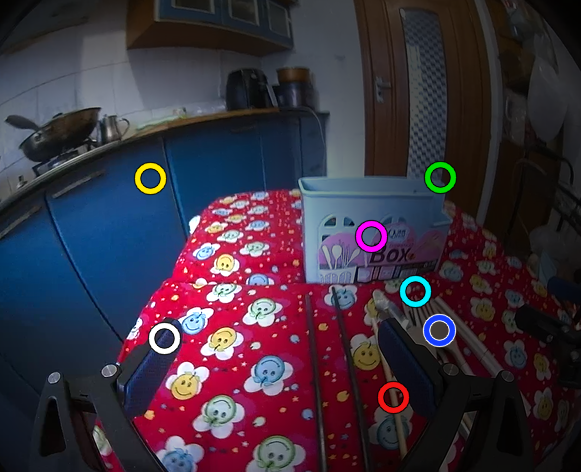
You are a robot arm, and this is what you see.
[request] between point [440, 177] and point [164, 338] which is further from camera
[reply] point [440, 177]
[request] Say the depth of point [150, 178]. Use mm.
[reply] 571 millimetres
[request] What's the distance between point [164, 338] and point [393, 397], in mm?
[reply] 165 millimetres
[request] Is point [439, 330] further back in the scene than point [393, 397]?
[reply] yes
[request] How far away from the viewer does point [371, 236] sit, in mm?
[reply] 237 millimetres
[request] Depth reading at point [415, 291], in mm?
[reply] 237 millimetres
